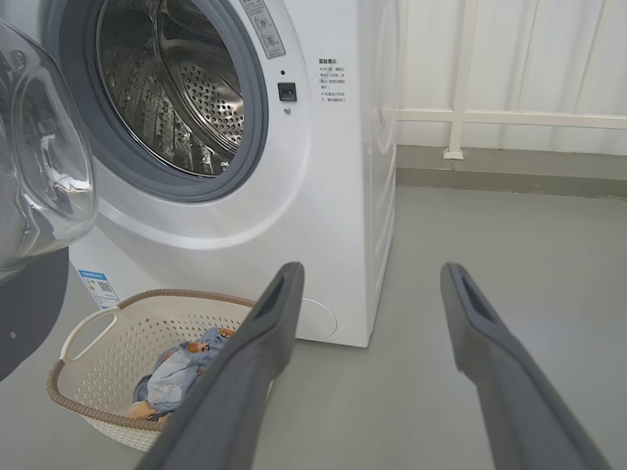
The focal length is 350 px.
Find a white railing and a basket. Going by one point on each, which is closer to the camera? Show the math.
White railing: pixel (579, 123), depth ≈ 109.2 cm
Basket: pixel (115, 357), depth ≈ 54.1 cm
Compare the depths: 54.1 < 109.2
Closer to the camera: basket
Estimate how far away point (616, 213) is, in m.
1.00
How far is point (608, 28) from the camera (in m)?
0.98
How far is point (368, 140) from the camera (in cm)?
44.0
